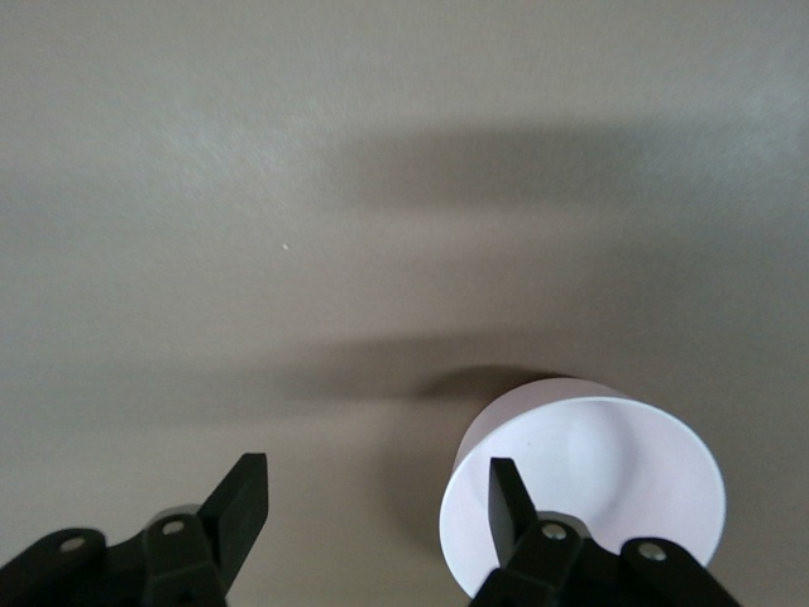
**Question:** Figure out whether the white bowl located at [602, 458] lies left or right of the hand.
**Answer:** Right

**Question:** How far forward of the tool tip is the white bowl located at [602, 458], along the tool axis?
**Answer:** 6.4 centimeters

